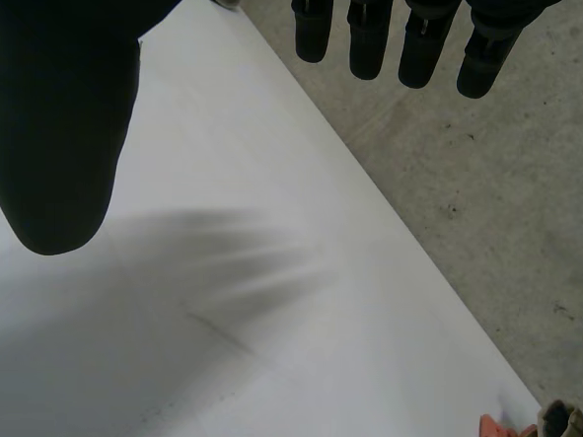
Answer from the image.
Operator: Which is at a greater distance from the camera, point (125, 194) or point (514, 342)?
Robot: point (514, 342)
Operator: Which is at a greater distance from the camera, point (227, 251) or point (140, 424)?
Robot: point (227, 251)
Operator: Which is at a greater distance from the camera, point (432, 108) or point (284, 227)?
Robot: point (432, 108)
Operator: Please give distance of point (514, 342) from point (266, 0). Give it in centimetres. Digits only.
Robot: 77.2
